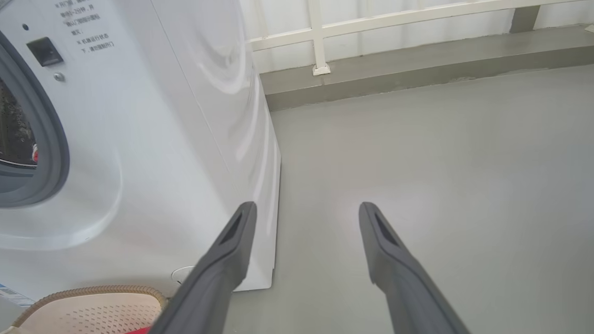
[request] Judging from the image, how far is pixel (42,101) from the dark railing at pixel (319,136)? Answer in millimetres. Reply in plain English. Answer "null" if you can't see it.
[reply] null
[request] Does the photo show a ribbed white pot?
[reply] no
[request] Find a white railing. Give the pixel, then the depth in millimetres. Answer "null" if you can't see it.
[reply] (321,28), 1098 mm
[request] i need the depth for pixel (448,94)
Answer in millimetres. Reply in plain English.
[reply] Its depth is about 1004 mm.
[request] How far off is pixel (390,59) from pixel (170,70)? Answer in millimetres. Reply in plain English.
[reply] About 1140 mm apart.
